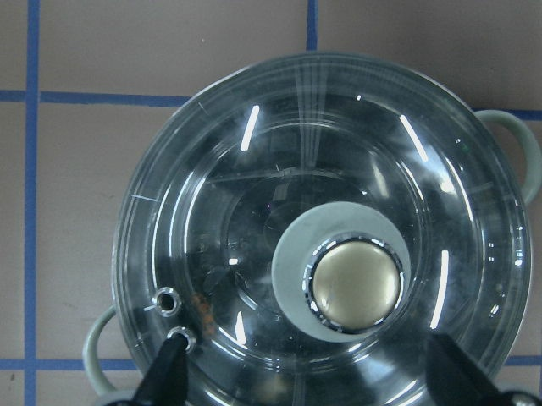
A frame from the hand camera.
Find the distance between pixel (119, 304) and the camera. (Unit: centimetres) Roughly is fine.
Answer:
About 22cm.
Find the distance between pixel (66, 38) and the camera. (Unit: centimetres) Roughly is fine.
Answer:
The camera is 34cm from pixel (66, 38).
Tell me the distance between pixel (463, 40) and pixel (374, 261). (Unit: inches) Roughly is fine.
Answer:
approx 12in
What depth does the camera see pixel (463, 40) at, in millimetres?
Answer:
363mm or so.
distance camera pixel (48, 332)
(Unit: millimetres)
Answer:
Roughly 347mm from the viewpoint.
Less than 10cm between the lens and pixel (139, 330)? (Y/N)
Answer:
N
